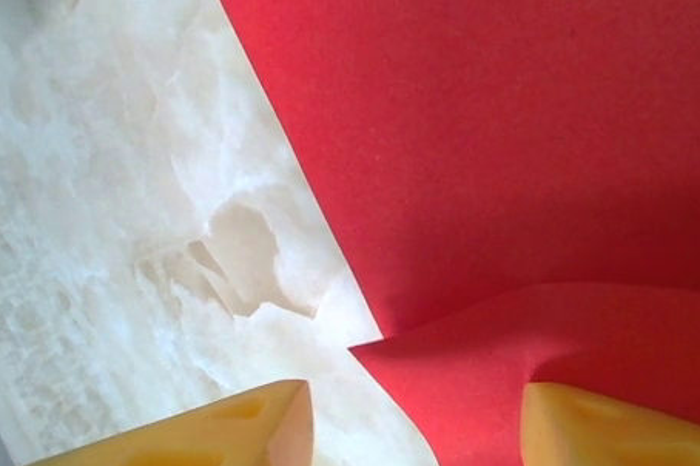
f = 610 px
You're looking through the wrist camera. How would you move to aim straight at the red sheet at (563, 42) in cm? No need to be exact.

2 cm right / 6 cm up

